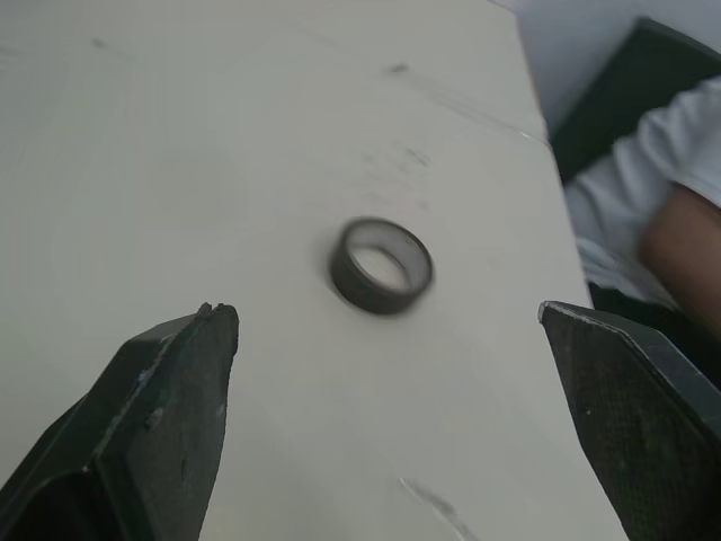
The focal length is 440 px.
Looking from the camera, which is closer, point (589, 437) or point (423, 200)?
point (589, 437)

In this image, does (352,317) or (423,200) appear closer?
(352,317)

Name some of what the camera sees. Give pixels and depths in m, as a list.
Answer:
- loose tape roll [381,264]: 0.232 m

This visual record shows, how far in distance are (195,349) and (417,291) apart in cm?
14.5

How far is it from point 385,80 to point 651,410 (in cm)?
38.0

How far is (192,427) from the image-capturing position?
0.236 feet

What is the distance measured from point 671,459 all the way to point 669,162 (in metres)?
0.758

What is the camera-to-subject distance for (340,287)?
216mm

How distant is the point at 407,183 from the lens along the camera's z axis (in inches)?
12.07

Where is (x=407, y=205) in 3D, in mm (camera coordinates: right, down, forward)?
(30, -44, 289)

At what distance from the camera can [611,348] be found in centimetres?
7.5

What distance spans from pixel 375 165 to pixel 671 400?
0.866 feet

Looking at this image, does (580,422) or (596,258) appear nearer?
(580,422)

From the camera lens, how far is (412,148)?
338 millimetres

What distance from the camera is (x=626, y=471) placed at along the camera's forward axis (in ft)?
0.229

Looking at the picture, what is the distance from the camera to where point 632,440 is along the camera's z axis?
69 mm

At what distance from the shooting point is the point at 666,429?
0.202ft

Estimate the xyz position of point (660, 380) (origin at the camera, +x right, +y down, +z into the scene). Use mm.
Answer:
(43, 16, 63)
